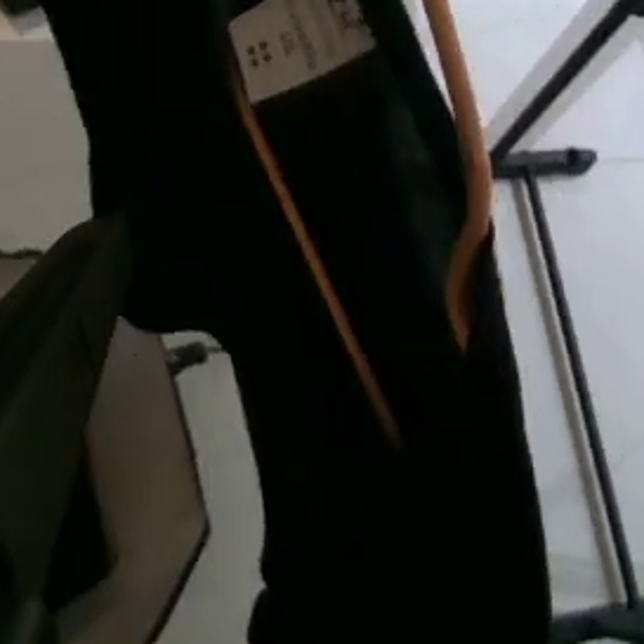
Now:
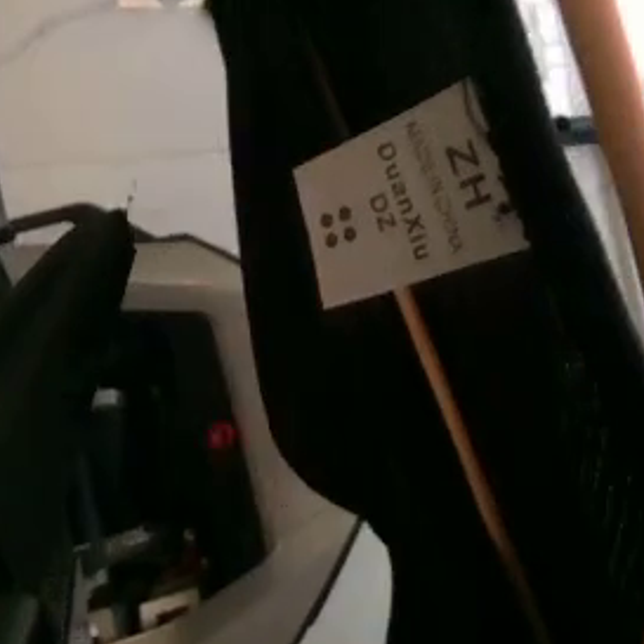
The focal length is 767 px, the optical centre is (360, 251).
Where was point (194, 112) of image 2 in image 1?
[45, 136]
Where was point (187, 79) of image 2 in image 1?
[39, 103]
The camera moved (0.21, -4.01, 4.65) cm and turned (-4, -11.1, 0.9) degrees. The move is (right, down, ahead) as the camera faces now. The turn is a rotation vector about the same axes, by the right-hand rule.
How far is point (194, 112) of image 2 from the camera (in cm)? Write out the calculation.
In image 1: (45, 136)
Lens distortion: small
With the camera's turn undone = (45, 136) rotated by (4, 11.1, -0.9) degrees = (203, 92)
Disparity in y = 92 − 112 = -20 px
Pixels from centre = 92 − 251 = -159 px
Depth = (focal length × move down − pixels from centre × move ahead) ÷ disparity = (767 × (-4.01) − (-159) × 4.65) ÷ (-20) = (-3075.67 − (-739.35)) ÷ (-20) = -2336.32 ÷ (-20) = 116.8 cm
